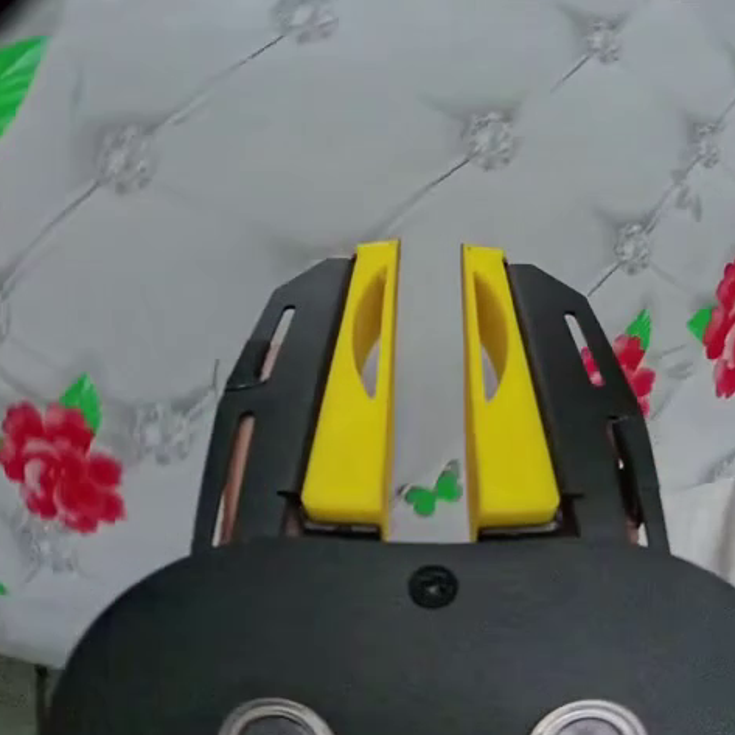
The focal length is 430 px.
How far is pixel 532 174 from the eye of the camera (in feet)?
0.79

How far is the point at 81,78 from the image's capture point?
190 mm

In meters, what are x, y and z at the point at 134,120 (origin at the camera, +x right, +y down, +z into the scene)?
(-0.139, -0.127, 0.203)

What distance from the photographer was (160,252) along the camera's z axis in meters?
0.23

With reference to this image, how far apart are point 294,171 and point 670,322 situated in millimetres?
292

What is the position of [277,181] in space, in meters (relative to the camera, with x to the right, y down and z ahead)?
(-0.053, -0.099, 0.224)

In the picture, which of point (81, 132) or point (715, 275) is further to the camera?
point (715, 275)

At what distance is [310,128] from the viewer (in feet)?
0.71

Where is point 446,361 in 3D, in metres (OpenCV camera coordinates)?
(0.048, -0.003, 0.264)

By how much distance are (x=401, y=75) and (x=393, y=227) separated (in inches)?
3.66

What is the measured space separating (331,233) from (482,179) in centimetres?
9.8

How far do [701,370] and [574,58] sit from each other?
0.28 metres

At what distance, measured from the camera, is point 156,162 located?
0.21 m

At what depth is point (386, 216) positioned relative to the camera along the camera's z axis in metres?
0.24

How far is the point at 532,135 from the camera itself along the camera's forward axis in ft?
0.77

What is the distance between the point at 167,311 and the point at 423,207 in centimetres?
15.9

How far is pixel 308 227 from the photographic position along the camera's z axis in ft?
0.77

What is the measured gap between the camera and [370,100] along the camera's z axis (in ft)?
0.71

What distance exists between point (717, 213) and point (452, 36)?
0.868 feet
